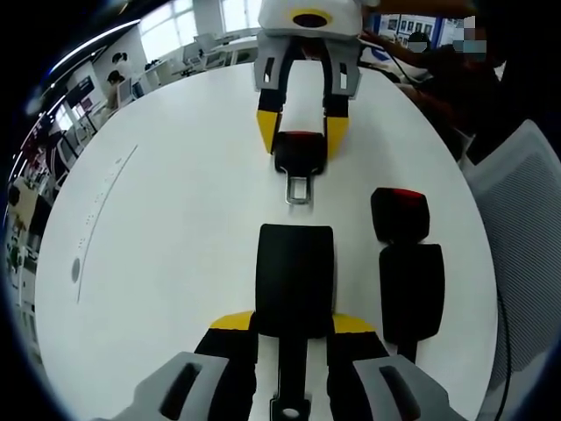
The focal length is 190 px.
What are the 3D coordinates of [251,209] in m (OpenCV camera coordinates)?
(-0.035, -0.015, 0.166)

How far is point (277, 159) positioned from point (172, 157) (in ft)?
0.517

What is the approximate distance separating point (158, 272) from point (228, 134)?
0.190 meters

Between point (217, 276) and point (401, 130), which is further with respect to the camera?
point (401, 130)

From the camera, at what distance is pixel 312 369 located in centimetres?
10.6

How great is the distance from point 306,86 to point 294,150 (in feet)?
0.778

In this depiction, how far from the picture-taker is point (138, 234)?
157 millimetres

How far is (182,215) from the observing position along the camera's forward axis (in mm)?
166

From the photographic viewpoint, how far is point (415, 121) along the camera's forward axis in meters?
0.248

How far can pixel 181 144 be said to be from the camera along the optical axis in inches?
8.68

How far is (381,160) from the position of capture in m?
0.194

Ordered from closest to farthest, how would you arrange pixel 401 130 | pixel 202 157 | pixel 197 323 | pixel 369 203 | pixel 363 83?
pixel 197 323, pixel 369 203, pixel 202 157, pixel 401 130, pixel 363 83

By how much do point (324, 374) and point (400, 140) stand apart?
0.954 ft

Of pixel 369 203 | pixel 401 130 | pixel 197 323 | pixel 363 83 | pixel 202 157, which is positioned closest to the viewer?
pixel 197 323

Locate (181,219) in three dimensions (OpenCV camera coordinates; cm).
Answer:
(-10.8, -0.5, 16.3)

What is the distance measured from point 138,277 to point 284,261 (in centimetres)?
15.5

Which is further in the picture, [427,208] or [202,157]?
[202,157]

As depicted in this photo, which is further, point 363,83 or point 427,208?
point 363,83

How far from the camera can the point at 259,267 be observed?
0.369 feet

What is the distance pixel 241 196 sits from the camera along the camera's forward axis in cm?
17.3

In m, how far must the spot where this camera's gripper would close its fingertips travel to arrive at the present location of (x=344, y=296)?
0.042

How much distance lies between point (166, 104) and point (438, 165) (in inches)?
22.98

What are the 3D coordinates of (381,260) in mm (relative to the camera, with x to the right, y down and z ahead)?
(70, 27, 128)

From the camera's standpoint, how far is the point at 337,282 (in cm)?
13.6

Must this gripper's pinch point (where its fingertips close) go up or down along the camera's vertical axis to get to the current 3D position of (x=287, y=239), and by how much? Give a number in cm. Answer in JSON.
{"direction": "up", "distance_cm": 5.0}

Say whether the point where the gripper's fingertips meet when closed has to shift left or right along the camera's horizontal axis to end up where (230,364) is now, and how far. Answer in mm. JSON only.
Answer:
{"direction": "left", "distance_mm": 26}

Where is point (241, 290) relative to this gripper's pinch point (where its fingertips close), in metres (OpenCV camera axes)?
(-0.041, -0.008, 0.019)
